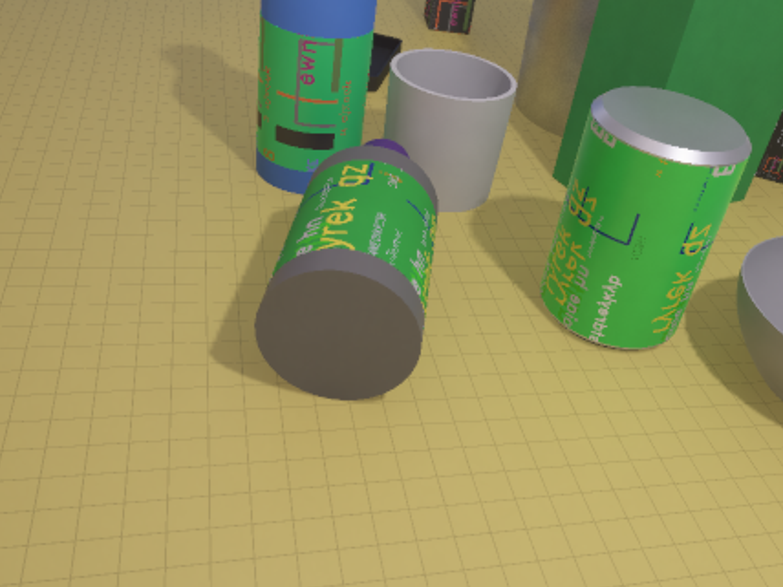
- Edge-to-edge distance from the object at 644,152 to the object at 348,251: 0.06 m
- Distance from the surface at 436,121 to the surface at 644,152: 0.14 m
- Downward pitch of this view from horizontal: 36 degrees
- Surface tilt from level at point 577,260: 90 degrees
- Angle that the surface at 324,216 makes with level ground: 27 degrees
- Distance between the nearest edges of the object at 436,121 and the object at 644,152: 0.07 m
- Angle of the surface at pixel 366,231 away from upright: 83 degrees
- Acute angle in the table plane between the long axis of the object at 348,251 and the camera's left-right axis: 84 degrees
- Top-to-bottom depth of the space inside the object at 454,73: 0.07 m
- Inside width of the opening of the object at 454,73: 0.07 m
